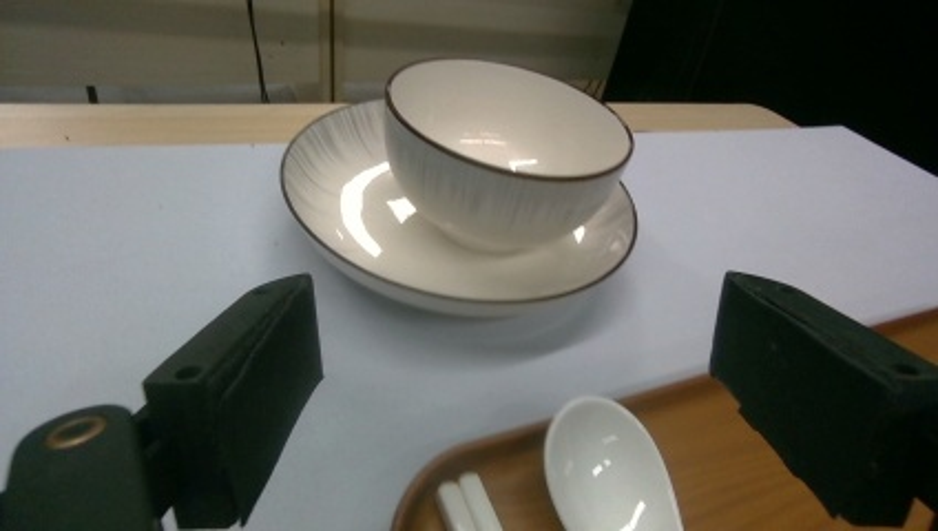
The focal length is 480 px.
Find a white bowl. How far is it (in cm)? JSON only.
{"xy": [509, 149], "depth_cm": 26.5}
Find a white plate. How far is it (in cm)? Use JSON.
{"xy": [379, 242], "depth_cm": 24.0}
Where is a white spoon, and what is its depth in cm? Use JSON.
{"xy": [611, 490], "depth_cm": 14.8}
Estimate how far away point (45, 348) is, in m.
0.168
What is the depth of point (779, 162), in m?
0.413
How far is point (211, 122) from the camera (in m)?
0.343
